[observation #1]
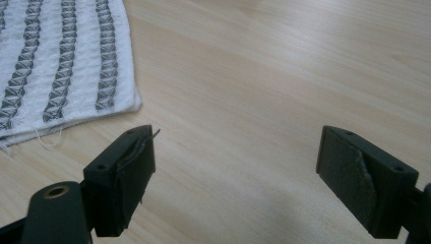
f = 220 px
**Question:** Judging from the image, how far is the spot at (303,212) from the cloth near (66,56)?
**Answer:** The distance is about 21.7 cm.

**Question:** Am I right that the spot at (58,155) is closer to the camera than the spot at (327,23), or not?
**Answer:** Yes

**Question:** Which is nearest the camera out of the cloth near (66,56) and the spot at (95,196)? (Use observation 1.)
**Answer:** The spot at (95,196) is closer.

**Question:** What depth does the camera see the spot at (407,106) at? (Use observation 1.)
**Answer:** Somewhere near 15.4 cm.

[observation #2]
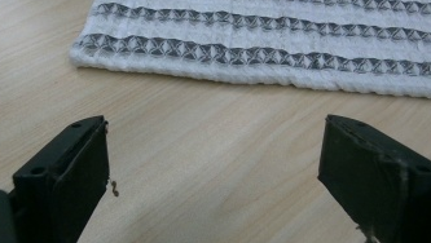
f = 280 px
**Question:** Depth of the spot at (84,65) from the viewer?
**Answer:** Somewhere near 16.8 cm.

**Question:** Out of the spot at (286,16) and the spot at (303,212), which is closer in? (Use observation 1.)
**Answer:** The spot at (303,212) is nearer the lens.

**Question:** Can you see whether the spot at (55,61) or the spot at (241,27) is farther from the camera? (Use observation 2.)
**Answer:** Farther: the spot at (241,27)

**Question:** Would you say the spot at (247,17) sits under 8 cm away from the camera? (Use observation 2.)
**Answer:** No

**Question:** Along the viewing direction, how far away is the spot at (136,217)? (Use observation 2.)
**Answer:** Estimated at 12.6 cm.

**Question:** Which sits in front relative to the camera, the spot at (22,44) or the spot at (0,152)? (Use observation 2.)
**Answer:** The nearer one is the spot at (0,152).

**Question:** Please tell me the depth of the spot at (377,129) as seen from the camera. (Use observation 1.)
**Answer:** Estimated at 14.5 cm.

